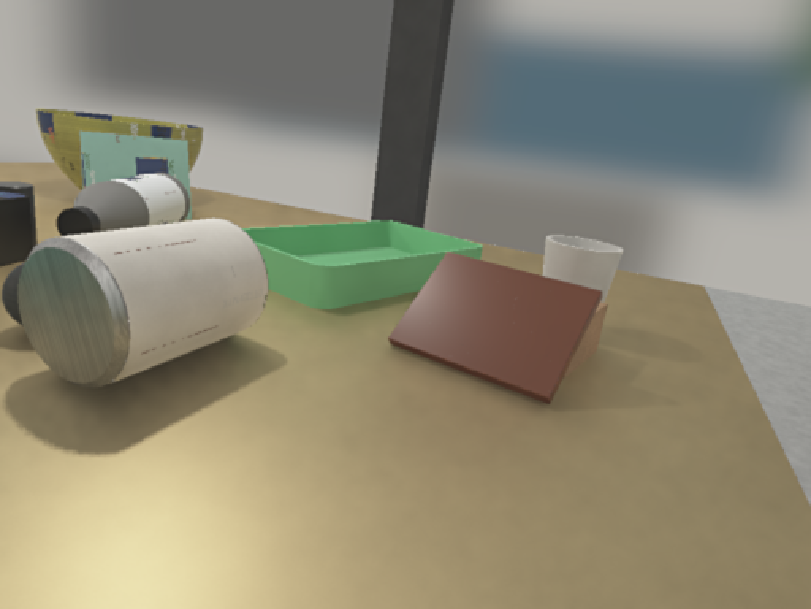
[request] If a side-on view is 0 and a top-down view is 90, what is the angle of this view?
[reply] About 17°
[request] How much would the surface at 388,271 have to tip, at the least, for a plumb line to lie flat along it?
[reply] About 0°
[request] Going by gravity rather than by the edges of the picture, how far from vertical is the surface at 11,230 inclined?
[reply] About 0°
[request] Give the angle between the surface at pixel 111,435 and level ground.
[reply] About 0°
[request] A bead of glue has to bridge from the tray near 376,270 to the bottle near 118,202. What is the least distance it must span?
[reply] About 82 millimetres
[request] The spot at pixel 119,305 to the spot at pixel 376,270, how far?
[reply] About 243 millimetres
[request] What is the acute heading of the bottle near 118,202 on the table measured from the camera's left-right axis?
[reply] About 90°
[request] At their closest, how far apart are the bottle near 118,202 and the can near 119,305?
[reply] About 148 millimetres
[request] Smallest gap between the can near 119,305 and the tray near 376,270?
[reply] About 81 millimetres
